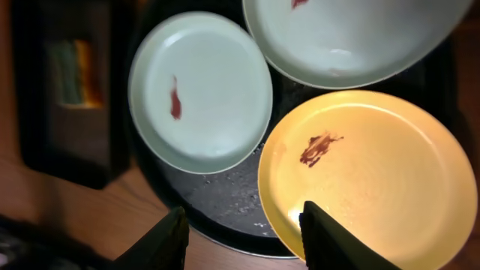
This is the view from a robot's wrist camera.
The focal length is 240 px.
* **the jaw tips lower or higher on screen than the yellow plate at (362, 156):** lower
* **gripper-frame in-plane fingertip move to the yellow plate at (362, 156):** right by 12.3 cm / down by 4.9 cm
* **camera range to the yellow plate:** 24.0 cm
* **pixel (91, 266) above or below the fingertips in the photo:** below
